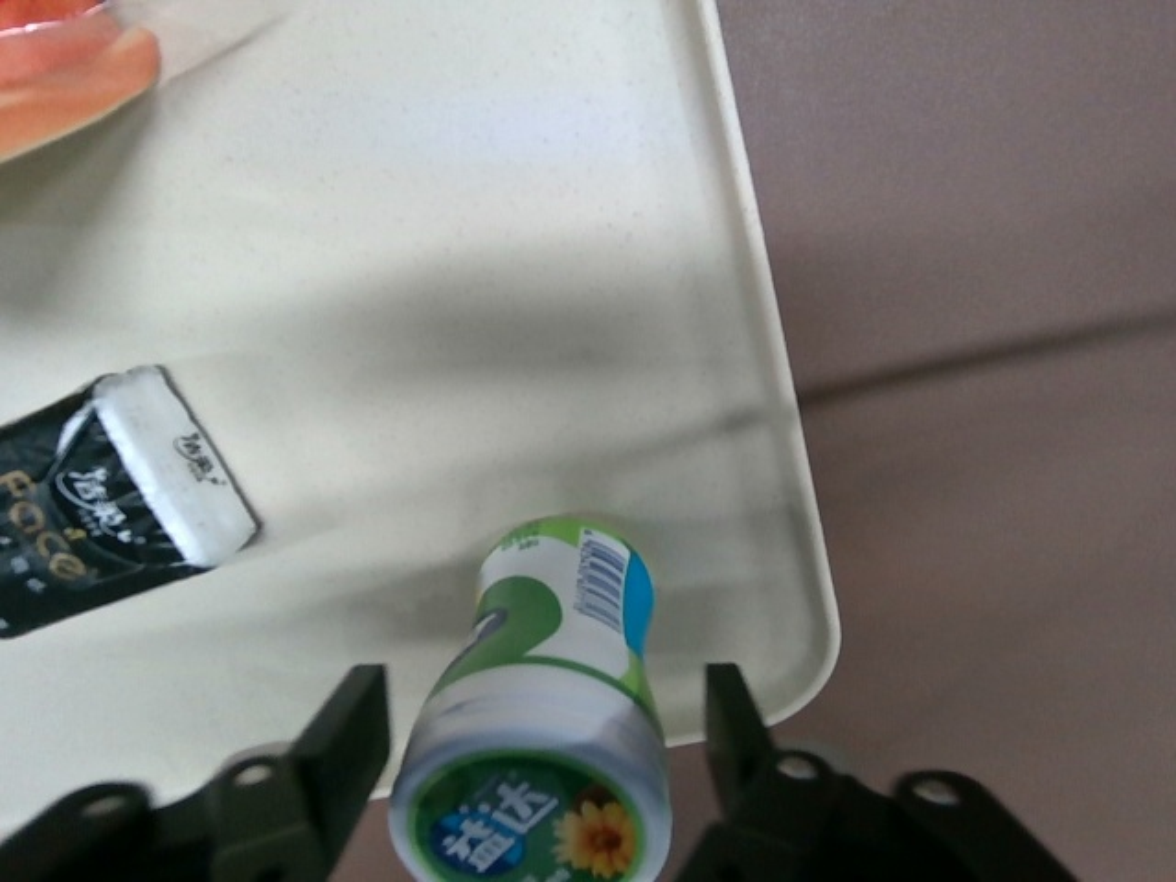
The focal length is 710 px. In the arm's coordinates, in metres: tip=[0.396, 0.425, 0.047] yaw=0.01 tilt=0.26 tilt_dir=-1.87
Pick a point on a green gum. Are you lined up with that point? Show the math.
Green gum: at (541, 717)
Spot straight below the gripper: (551, 685)
Offset right in the image ≈ 0.003 m
Offset up in the image ≈ 0.015 m (measured parallel to the ground, though from here the point appears below the landing spot)
Image right, in the arm's axes = (cos(yaw), sin(yaw)) = (cos(0.01), sin(0.01)) = (1.000, 0.010)
Image up, in the arm's axes = (-sin(yaw), cos(yaw)) = (-0.010, 1.000)
Move = offset right × image right + offset up × image up = 0.003 × (1.000, 0.010) + 0.015 × (-0.010, 1.000) = (0.003, 0.015) m
Target = tip + move = (0.396, 0.425) + (0.003, 0.015) = (0.399, 0.440) m
Length of the move = √(0.003² + 0.015²) = 0.015 m
Lined up (within 0.02 m)? 0.015 < 0.02, so yes
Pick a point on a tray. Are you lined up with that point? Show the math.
Tray: at (460, 239)
Spot straight below the gripper: (551, 685)
Offset right in the image ≈ -0.025 m
Offset up in the image ≈ 0.089 m
Image right, in the arm's axes = (cos(yaw), sin(yaw)) = (cos(0.01), sin(0.01)) = (1.000, 0.010)
Image up, in the arm's axes = (-sin(yaw), cos(yaw)) = (-0.010, 1.000)
Move = offset right × image right + offset up × image up = -0.025 × (1.000, 0.010) + 0.089 × (-0.010, 1.000) = (-0.026, 0.089) m
Target = tip + move = (0.396, 0.425) + (-0.026, 0.089) = (0.370, 0.514) m
Length of the move = √((-0.026)² + 0.089²) = 0.093 m
Lined up (within 0.02 m)? 0.093 ≥ 0.02, so no
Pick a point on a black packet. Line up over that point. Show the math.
Black packet: at (111, 495)
Spot straight below the gripper: (551, 685)
Offset right in the image ≈ -0.113 m
Offset up in the image ≈ 0.032 m
Image right, in the arm's axes = (cos(yaw), sin(yaw)) = (cos(0.01), sin(0.01)) = (1.000, 0.010)
Image up, in the arm's axes = (-sin(yaw), cos(yaw)) = (-0.010, 1.000)
Move = offset right × image right + offset up × image up = -0.113 × (1.000, 0.010) + 0.032 × (-0.010, 1.000) = (-0.113, 0.031) m
Target = tip + move = (0.396, 0.425) + (-0.113, 0.031) = (0.283, 0.456) m
Length of the move = √((-0.113)² + 0.031²) = 0.117 m
Lined up to begin with (within 0.02 m)? 0.117 ≥ 0.02, so no
